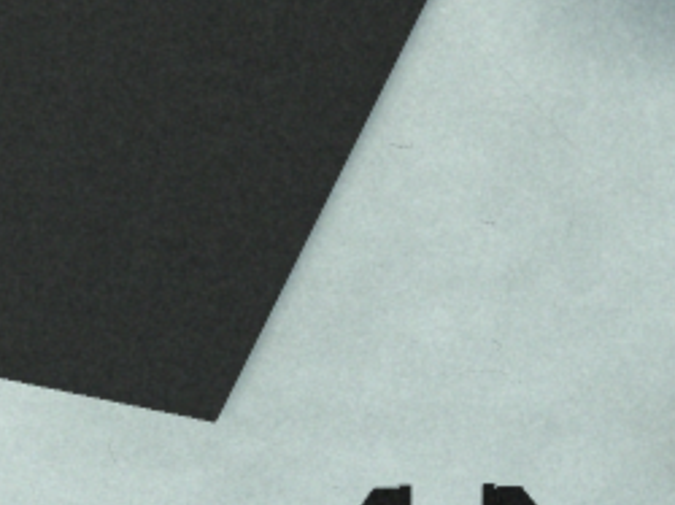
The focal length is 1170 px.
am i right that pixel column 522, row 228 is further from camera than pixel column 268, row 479 no
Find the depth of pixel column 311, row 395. 27.7 centimeters
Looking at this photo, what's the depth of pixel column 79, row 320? 25.4 centimeters
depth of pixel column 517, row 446 29.1 centimeters
